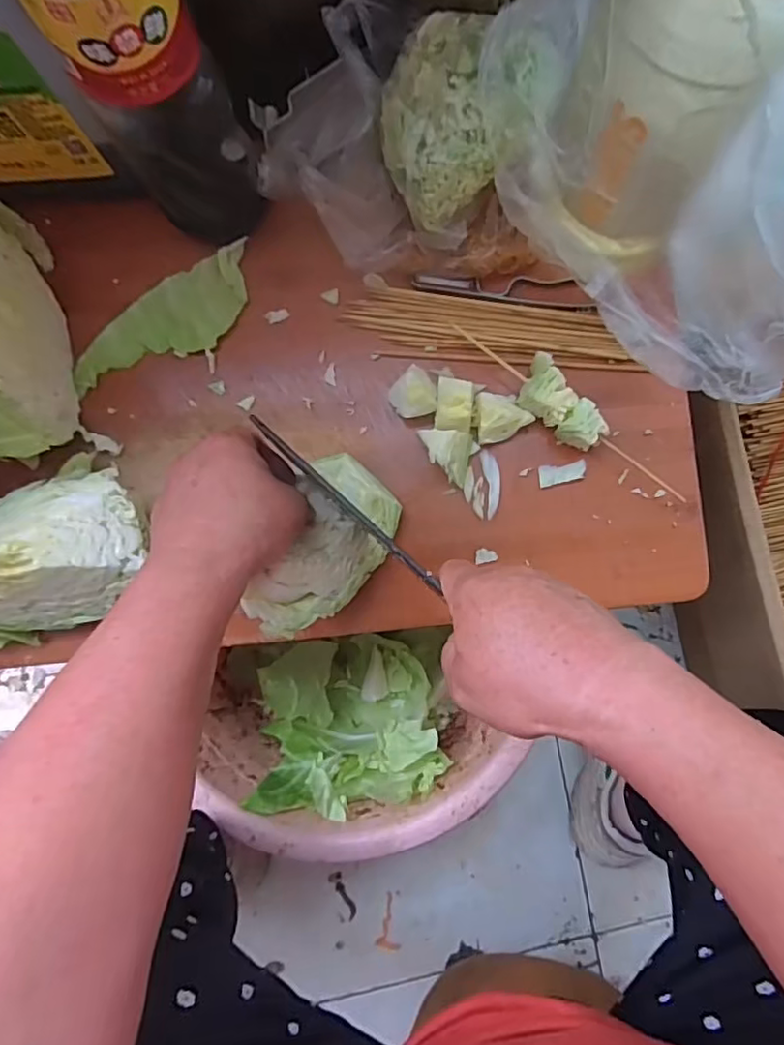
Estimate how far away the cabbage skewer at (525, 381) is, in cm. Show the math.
Edge pixels: (452, 325), (686, 503)
True size ≈ 21.9 cm
Size in pixels = √((686 - 452)² + (503 - 325)²) = 294 px
Focal length ≈ 600 px
Depth = focal length × true size / size in pixels = 600 × 21.9 / 294 = 44.7 cm
